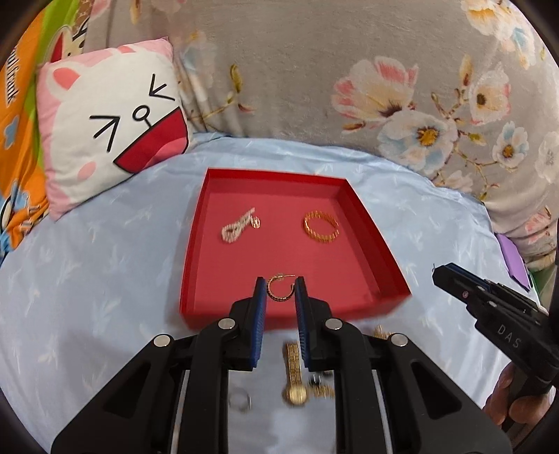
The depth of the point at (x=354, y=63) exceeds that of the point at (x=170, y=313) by 13.1 centimeters.
